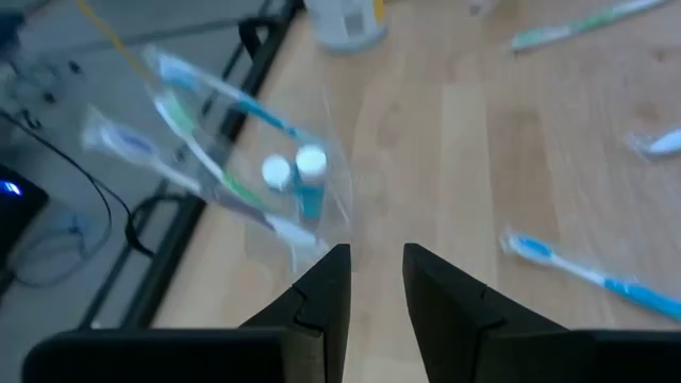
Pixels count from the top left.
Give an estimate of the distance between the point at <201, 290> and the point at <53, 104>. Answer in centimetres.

About 317.8 centimetres

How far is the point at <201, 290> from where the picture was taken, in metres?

About 0.328 metres

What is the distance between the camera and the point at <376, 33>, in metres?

About 0.472 metres

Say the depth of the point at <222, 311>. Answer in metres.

About 0.309 metres

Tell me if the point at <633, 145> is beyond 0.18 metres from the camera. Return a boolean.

True

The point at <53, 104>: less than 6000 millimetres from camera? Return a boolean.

True

